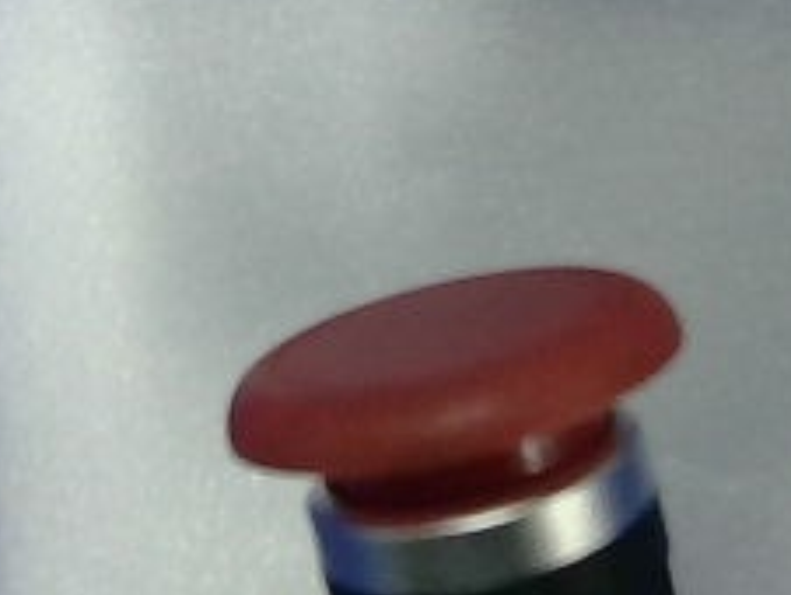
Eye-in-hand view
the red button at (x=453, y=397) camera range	0.125 m.
